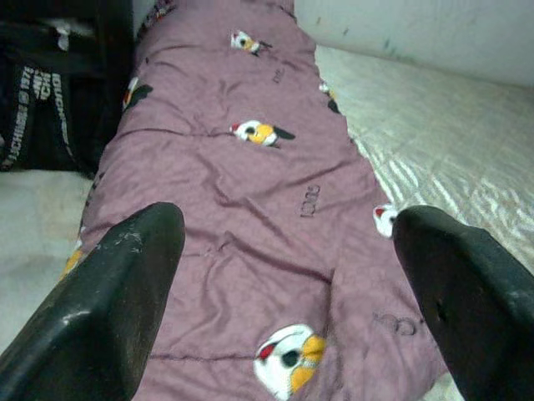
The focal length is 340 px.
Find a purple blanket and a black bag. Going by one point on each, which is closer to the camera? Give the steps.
Purple blanket: pixel (292, 302), depth ~ 42.7 cm
Black bag: pixel (56, 121), depth ~ 95.2 cm
Depths: 42.7 < 95.2
Answer: purple blanket
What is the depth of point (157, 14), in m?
1.102
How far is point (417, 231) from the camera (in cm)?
8.7
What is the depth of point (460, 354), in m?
0.071
